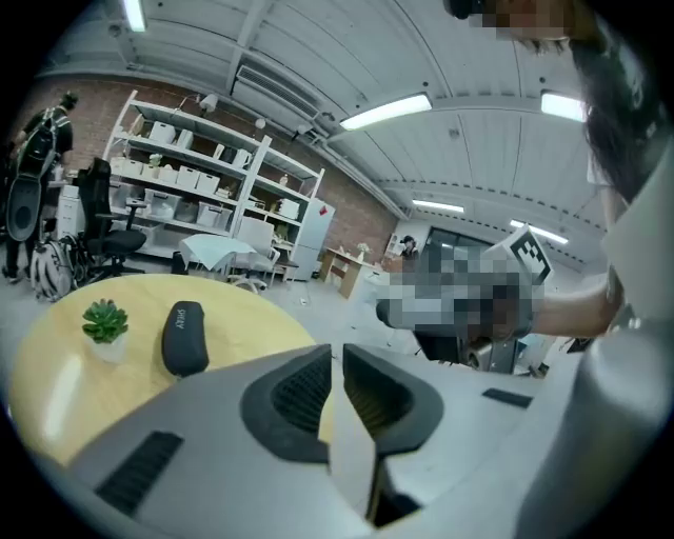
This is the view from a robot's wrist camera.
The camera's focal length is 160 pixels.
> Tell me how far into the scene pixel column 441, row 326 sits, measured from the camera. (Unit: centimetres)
about 10.7 cm
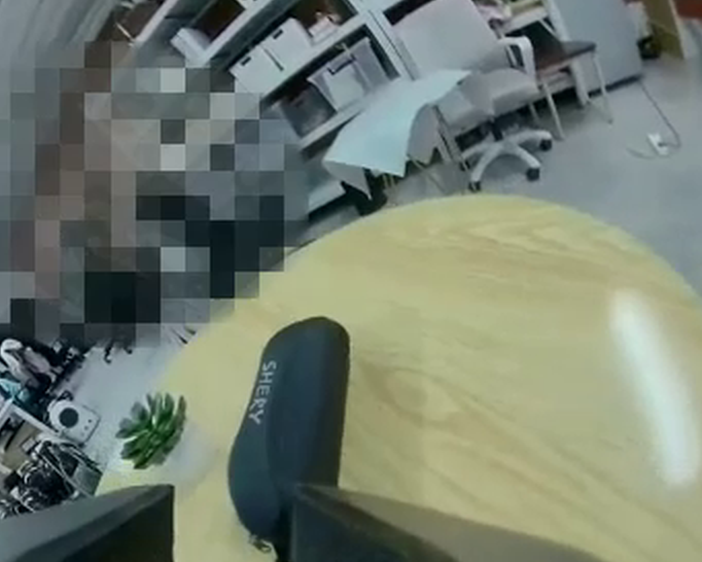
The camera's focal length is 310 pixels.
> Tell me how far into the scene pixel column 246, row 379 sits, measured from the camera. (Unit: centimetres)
about 30.6 cm
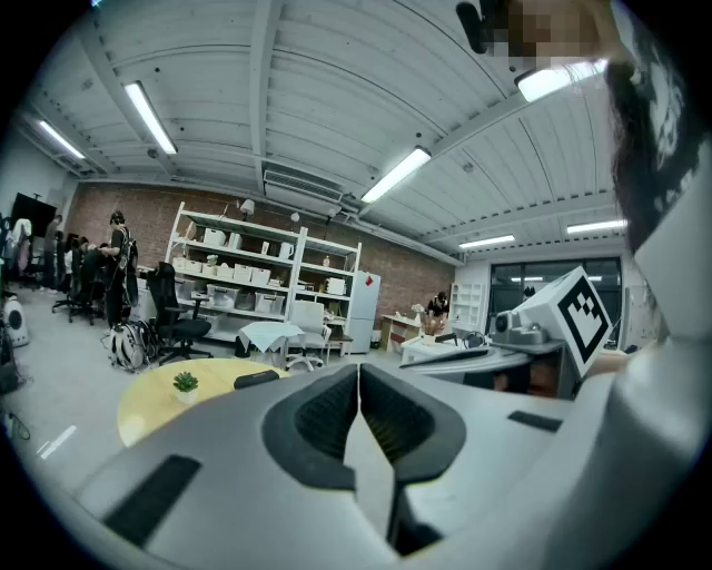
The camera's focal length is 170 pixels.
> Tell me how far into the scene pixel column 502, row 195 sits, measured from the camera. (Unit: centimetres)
about 189.8 cm
